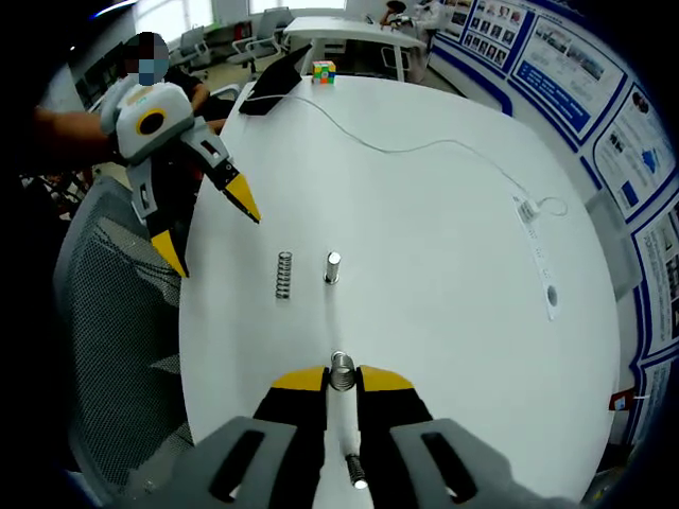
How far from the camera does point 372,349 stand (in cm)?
22.7

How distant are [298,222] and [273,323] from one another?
12.9cm

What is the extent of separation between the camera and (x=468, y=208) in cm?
32.0

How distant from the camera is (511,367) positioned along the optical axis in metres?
0.225

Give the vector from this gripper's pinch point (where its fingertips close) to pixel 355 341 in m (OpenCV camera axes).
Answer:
(0.009, 0.024, 0.103)

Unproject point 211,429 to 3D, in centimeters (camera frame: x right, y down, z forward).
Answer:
(-15.1, 19.3, 16.8)

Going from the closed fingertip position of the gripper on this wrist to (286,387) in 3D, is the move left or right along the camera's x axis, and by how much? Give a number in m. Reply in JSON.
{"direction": "left", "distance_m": 0.027}

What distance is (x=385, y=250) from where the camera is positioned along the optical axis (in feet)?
0.897

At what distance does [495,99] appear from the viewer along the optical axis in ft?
5.276

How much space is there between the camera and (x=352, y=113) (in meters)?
0.392

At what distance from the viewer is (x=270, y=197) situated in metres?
0.290

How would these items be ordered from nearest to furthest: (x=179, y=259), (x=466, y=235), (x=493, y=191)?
(x=179, y=259) → (x=466, y=235) → (x=493, y=191)

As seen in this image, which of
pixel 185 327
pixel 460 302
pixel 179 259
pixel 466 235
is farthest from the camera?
pixel 466 235

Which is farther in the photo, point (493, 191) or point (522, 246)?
point (493, 191)

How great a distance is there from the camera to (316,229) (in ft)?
0.905

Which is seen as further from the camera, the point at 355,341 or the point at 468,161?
the point at 468,161

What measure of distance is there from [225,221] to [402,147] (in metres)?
0.319

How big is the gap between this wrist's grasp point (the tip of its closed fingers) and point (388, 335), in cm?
11.9

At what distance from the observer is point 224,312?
8.86 inches

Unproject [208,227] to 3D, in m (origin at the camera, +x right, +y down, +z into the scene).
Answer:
(-0.185, -0.047, 0.264)

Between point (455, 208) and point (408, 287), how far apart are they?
163mm

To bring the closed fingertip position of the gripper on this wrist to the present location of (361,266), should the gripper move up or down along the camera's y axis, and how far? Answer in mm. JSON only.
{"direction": "up", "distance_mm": 56}

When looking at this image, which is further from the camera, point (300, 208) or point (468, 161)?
point (468, 161)

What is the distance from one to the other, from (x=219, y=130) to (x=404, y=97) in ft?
1.944

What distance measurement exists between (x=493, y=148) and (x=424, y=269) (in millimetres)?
432

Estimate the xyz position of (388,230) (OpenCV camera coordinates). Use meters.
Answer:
(0.059, -0.040, 0.286)

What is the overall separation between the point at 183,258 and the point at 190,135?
0.408 ft
